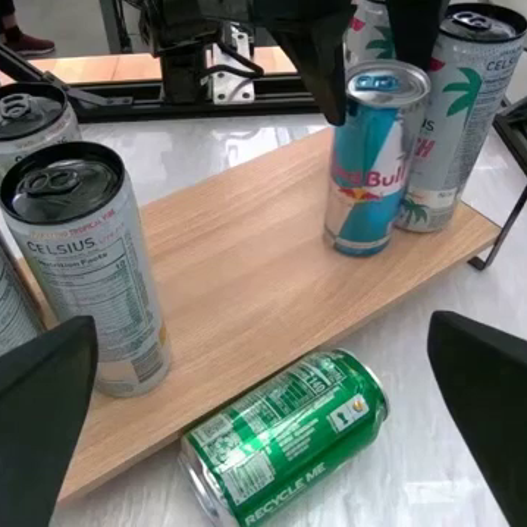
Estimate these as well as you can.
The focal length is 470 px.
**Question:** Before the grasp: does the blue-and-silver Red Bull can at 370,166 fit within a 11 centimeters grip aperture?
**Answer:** yes

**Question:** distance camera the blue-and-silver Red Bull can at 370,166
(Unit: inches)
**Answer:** The blue-and-silver Red Bull can at 370,166 sits about 11.6 inches away.

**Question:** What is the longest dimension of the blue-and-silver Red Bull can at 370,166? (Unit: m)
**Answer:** Best guess, 0.136 meters.

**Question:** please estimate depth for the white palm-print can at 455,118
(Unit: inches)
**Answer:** Close to 11.7 inches.

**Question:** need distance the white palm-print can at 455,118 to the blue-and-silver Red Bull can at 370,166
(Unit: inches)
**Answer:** About 2.5 inches.

